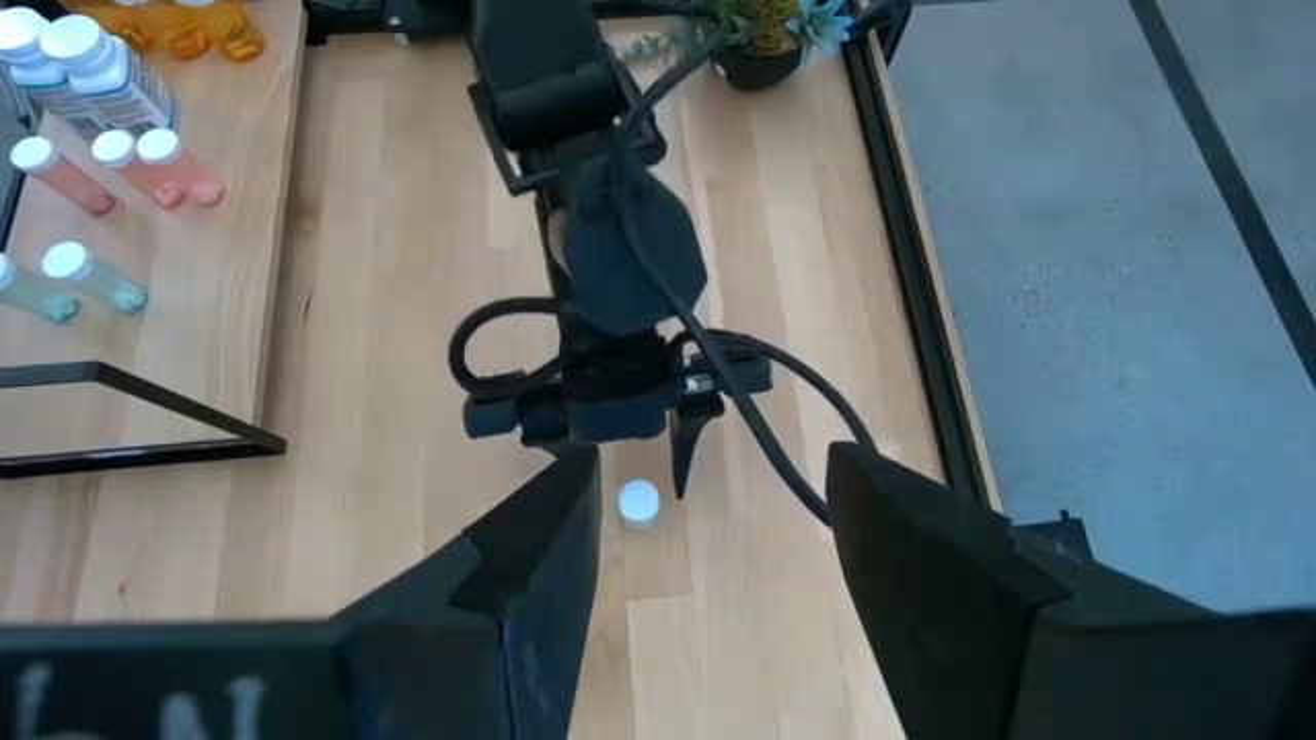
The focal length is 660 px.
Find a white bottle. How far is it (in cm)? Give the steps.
Position in the image: (112, 79)
Opposite edges: (89, 100), (136, 53)
Size in the image = √((136 - 89)² + (100 - 53)²) = 66 px
True size ≈ 4.8 cm
Depth = focal length · true size / size in the image = 660 · 4.8 / 66 = 48.0 cm
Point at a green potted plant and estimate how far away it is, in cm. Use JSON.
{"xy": [774, 44], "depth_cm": 54.2}
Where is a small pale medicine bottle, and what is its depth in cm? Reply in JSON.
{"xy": [33, 157], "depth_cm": 44.7}
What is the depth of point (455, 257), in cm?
54.8
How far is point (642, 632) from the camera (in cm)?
45.1
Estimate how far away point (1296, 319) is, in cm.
148.9
